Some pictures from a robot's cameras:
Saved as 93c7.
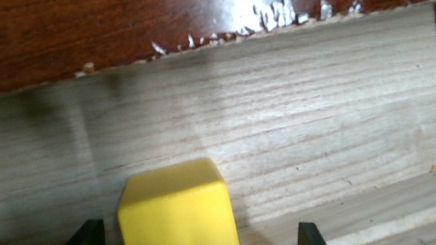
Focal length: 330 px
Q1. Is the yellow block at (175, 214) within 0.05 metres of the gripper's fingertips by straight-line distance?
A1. yes

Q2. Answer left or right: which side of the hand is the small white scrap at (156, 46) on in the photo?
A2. left

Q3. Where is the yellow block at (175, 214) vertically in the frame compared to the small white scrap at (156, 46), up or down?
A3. down

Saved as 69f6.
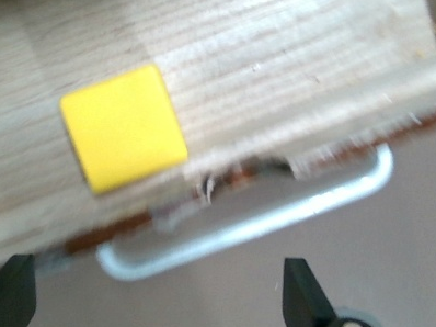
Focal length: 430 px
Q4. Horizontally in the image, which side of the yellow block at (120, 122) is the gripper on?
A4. right

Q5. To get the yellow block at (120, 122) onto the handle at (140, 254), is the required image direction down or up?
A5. down

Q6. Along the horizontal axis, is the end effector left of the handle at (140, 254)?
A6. no

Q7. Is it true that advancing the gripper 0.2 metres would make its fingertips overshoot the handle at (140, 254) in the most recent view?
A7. yes

